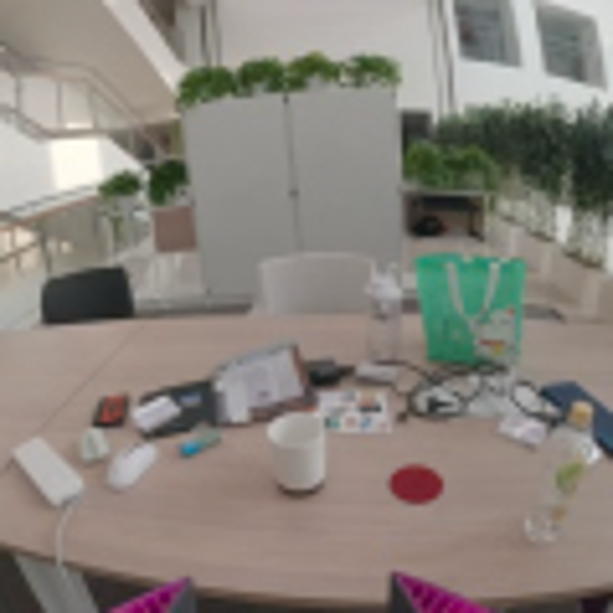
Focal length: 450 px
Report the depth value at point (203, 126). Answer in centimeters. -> 315.7 cm.
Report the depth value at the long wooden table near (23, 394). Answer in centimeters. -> 105.5 cm.
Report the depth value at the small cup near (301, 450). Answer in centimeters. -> 62.5 cm.
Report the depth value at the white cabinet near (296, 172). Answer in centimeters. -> 325.8 cm.
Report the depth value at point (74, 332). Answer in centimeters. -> 147.0 cm.
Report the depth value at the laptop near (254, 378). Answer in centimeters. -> 99.5 cm.
